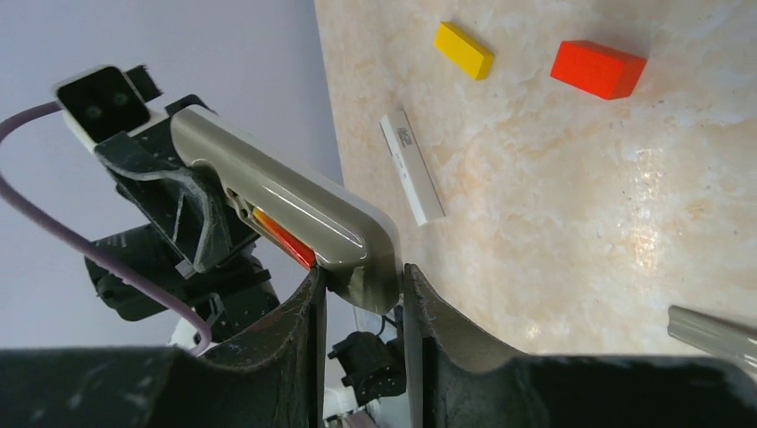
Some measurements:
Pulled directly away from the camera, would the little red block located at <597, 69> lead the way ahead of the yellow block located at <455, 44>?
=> No
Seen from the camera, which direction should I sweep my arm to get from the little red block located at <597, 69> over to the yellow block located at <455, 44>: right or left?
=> Left
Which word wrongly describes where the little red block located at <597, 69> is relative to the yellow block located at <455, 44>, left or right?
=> Left
